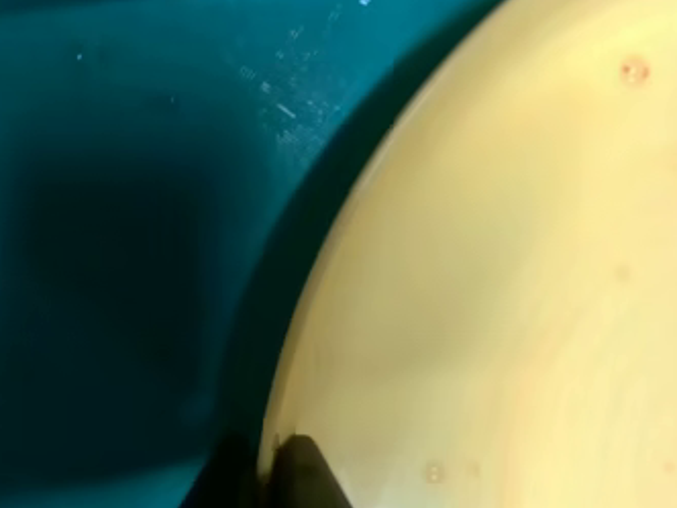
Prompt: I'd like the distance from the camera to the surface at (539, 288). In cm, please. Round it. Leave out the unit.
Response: 11

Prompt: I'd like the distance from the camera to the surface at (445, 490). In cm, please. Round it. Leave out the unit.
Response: 11

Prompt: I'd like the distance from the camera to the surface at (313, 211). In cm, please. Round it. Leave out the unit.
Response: 10

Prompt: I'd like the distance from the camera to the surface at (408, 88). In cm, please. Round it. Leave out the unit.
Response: 10

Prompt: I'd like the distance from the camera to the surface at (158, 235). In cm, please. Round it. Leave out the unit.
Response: 10

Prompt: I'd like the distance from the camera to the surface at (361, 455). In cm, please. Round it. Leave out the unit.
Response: 10

